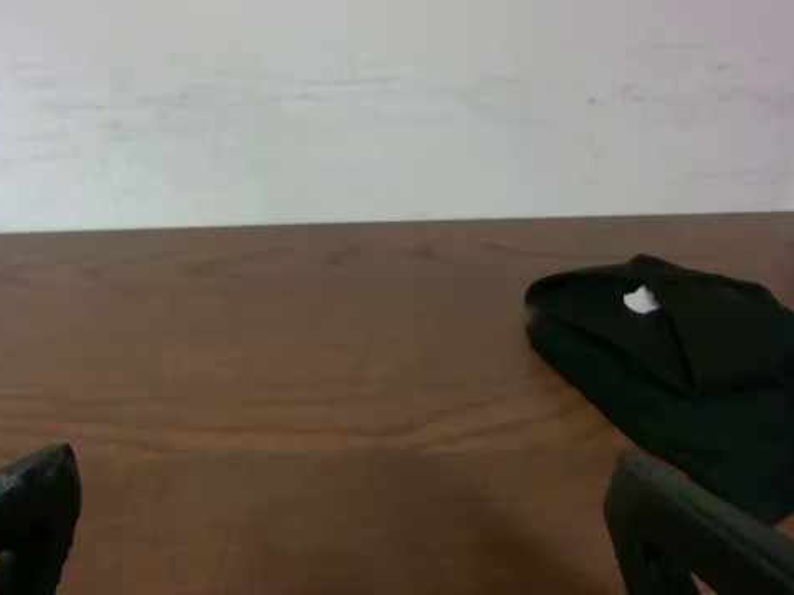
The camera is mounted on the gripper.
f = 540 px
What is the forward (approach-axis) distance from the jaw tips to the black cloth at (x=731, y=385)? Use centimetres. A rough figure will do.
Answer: 17 centimetres
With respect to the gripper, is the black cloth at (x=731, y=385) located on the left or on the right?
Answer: right
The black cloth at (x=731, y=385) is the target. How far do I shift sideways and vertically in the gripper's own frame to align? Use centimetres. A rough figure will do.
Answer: 21 centimetres to the right, 9 centimetres down
